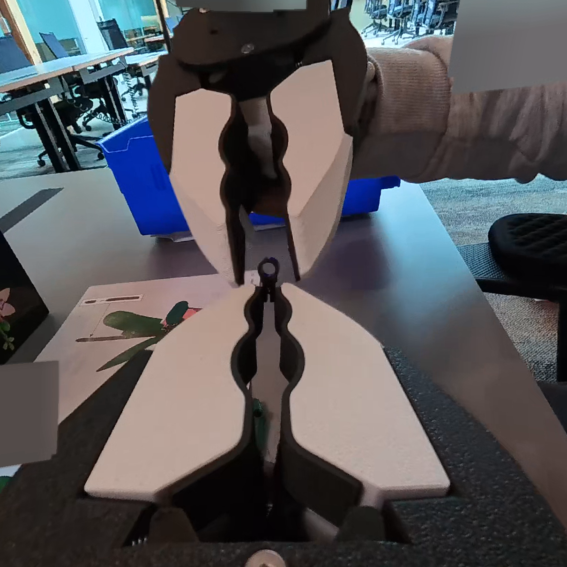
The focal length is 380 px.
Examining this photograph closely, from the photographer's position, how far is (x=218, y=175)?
0.143 meters

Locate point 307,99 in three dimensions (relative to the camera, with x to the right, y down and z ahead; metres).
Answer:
(0.009, -0.071, 0.154)

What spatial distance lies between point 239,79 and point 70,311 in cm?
27.1

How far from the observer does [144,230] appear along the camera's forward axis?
1.387 feet

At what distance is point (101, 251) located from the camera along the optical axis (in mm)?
440

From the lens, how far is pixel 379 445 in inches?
2.73

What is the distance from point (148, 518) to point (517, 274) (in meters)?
0.444

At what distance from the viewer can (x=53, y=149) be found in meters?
2.946

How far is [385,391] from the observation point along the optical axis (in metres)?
0.082

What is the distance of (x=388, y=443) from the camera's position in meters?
0.070

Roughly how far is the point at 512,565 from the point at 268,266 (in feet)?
0.339

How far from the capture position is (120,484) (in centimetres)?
6.1

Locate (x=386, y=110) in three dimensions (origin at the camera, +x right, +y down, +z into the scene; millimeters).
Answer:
(64, -109, 253)

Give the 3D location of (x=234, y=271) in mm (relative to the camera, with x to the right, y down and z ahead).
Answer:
(-17, -4, 132)

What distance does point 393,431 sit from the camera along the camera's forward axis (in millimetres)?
73
